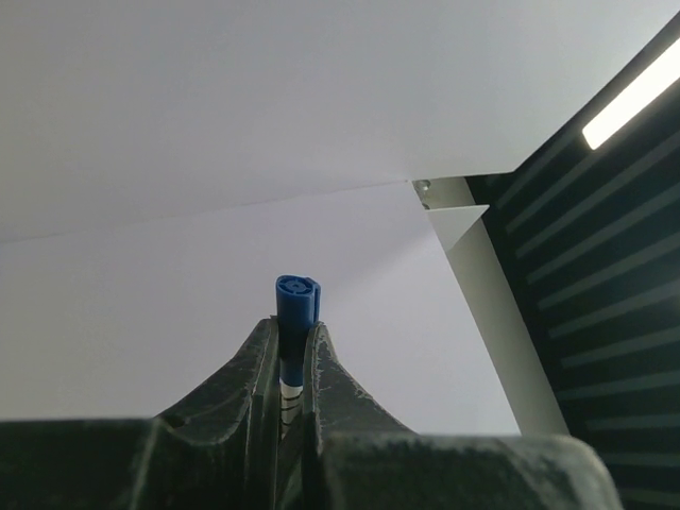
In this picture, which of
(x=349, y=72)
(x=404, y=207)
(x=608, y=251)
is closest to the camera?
(x=349, y=72)

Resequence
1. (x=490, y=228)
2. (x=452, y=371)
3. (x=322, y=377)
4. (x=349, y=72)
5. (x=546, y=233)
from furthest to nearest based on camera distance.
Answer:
(x=490, y=228) > (x=546, y=233) > (x=452, y=371) > (x=349, y=72) > (x=322, y=377)

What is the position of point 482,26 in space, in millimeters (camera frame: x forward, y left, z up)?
(693, -213, 343)

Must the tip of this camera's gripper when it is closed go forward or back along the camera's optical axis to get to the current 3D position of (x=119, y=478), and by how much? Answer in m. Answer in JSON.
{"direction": "back", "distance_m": 0.117}

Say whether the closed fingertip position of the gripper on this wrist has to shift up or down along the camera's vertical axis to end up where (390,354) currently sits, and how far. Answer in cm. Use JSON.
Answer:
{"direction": "down", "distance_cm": 16.2}

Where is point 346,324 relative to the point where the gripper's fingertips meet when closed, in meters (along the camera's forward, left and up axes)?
(0.734, -0.027, -0.109)

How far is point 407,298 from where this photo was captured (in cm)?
92.6

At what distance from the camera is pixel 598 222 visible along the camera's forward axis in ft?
6.598

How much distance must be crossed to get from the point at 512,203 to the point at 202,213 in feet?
6.399

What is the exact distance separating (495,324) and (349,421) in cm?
257.6

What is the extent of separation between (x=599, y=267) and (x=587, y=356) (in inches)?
17.29

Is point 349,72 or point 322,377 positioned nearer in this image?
point 322,377

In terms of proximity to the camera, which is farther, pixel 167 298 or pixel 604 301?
pixel 604 301

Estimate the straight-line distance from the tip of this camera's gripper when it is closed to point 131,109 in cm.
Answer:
62.3

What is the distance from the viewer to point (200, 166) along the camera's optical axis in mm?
803

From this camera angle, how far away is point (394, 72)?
2.390ft

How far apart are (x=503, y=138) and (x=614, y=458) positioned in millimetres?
1863

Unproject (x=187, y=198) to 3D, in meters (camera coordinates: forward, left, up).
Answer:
(0.882, 0.299, 0.111)

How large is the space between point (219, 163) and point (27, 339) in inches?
18.23

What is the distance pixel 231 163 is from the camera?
2.683 feet

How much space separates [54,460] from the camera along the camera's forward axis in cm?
3.1

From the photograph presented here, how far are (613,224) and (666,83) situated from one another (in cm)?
61.4

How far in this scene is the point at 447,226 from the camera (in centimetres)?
132.9

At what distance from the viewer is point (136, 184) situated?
0.798 metres

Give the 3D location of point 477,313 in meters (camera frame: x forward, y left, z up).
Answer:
(2.493, -0.739, -0.318)

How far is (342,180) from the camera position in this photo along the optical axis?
0.976m

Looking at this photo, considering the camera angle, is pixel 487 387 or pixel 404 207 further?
pixel 404 207
